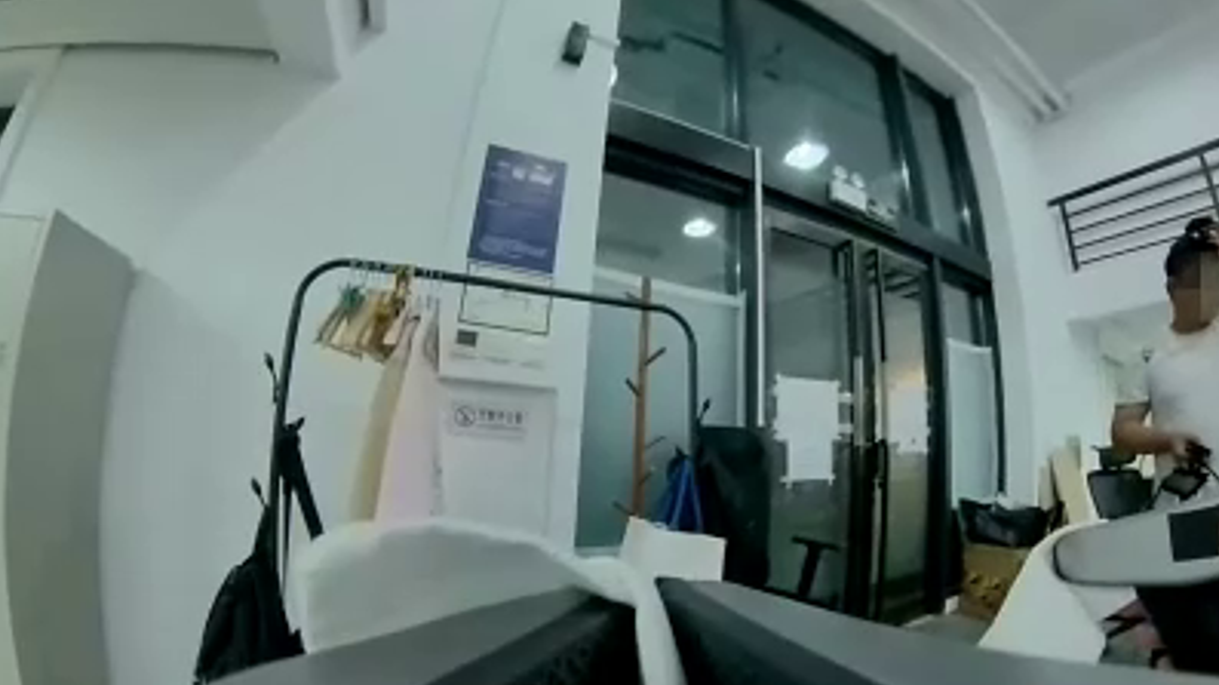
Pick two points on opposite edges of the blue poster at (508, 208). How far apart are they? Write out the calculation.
Physical span ≈ 30.2 cm
Opposite edges: (477, 202), (561, 218)
Apparent span = √((561 - 477)² + (218 - 202)²) = 86 px
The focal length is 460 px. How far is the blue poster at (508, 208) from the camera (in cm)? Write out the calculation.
Distance = focal length × physical span / apparent span = 460 × 30.2 / 86 = 161.5 cm
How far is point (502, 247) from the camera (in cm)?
152.9
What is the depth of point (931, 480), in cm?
285.9
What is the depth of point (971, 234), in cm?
364.6
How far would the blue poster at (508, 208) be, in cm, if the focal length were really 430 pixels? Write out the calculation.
Distance = focal length × physical span / apparent span = 430 × 30.2 / 86 = 151.0 cm
